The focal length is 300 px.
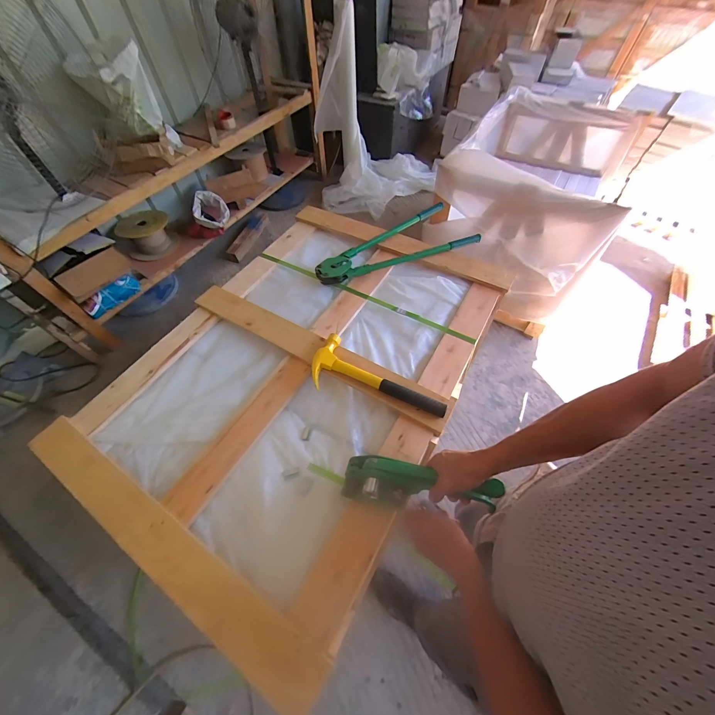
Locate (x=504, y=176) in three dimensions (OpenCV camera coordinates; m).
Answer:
(0.636, -0.781, 1.318)

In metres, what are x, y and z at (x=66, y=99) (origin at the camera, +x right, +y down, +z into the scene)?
(-1.445, -1.277, 1.501)

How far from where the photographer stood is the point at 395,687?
1039 mm

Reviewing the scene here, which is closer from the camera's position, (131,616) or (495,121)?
(131,616)

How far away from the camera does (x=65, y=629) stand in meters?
1.099

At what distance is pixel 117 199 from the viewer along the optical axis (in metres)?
1.547

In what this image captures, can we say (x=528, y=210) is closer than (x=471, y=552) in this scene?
No

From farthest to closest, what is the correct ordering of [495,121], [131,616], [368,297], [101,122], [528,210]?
1. [495,121]
2. [101,122]
3. [528,210]
4. [131,616]
5. [368,297]

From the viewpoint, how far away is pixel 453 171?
1.424 metres

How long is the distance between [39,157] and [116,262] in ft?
1.668

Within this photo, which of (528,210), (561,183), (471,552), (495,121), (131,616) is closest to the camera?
(471,552)

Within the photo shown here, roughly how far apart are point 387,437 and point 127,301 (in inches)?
73.82

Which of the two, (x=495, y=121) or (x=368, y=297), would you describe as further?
(x=495, y=121)

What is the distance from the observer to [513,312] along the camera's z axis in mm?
1684

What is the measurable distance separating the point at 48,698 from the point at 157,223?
2.283 meters

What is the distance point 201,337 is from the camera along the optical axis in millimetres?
844

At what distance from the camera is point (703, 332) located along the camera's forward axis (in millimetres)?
1936

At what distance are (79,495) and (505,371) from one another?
5.726 ft

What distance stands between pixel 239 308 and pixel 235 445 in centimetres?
38.8

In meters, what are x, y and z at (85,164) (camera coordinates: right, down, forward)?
(-1.372, -0.972, 1.526)

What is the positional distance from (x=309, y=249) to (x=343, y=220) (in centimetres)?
16.4

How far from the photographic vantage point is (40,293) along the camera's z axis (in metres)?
1.419

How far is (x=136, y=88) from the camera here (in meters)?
1.601
